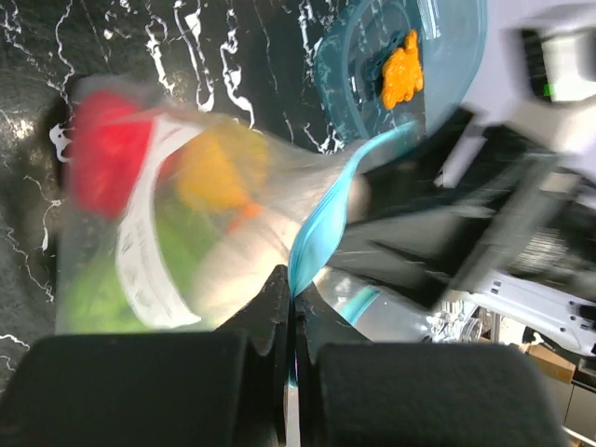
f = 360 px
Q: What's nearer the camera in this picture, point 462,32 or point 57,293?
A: point 57,293
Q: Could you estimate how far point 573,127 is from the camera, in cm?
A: about 17.8 cm
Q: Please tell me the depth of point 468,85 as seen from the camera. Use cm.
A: about 59.0 cm
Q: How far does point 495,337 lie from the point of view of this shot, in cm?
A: about 130.9 cm
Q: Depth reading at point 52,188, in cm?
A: about 28.3 cm
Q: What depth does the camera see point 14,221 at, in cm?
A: about 27.0 cm
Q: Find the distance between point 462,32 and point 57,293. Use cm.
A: about 67.5 cm
